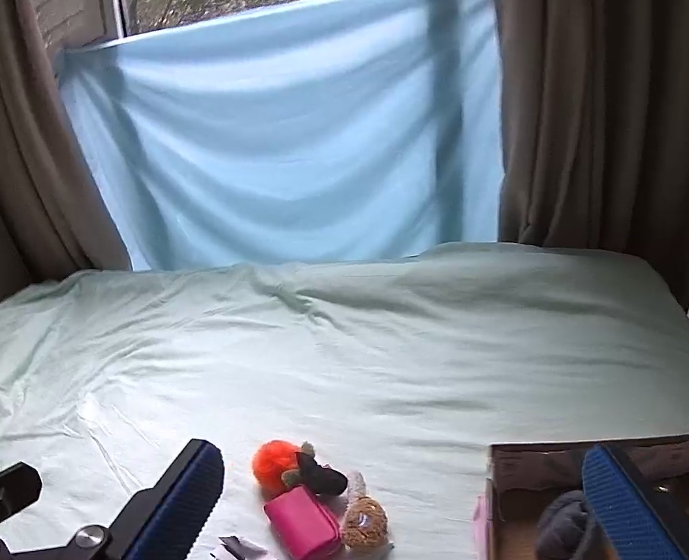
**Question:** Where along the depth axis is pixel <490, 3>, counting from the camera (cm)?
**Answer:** 78.1 cm

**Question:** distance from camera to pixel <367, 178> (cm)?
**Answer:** 107.5 cm

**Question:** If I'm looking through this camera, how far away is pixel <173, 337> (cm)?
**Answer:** 83.6 cm

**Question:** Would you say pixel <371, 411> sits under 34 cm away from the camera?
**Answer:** Nope

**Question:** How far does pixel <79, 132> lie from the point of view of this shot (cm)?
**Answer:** 105.3 cm

